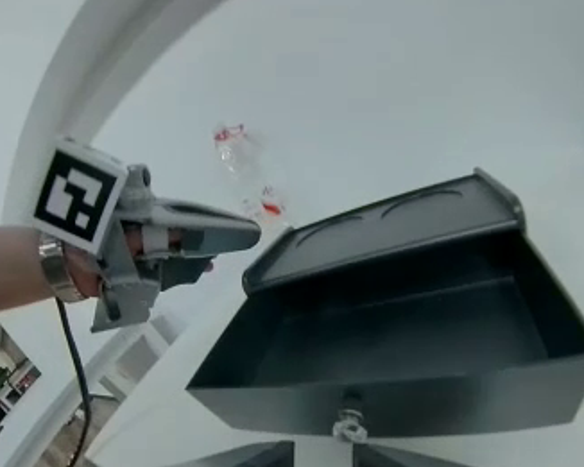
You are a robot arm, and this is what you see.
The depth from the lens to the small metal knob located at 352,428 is 11.3 centimetres.
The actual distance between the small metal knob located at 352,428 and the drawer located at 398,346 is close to 8.6 centimetres.
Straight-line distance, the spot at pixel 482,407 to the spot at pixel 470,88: 55.8 centimetres.
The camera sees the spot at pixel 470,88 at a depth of 44.5 centimetres.
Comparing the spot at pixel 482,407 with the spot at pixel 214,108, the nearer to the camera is the spot at pixel 482,407.
